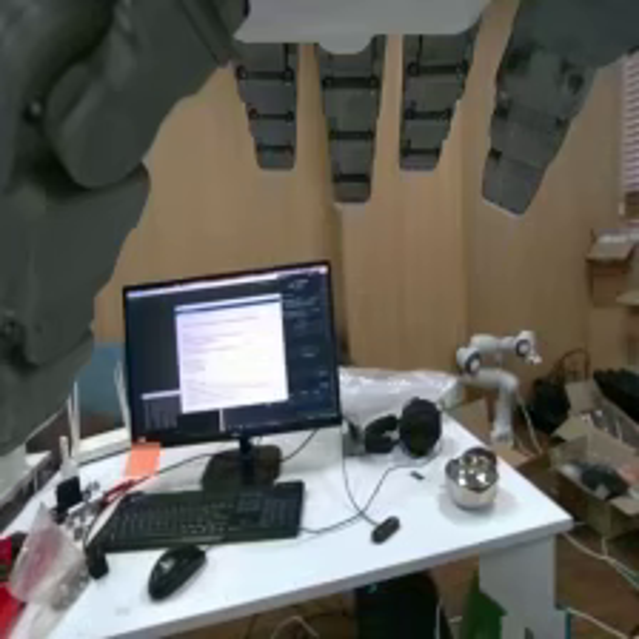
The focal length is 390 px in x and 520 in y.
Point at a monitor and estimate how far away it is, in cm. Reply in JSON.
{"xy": [238, 358], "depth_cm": 101.6}
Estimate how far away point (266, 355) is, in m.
1.017
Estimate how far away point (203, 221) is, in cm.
265.7
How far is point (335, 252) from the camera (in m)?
2.751
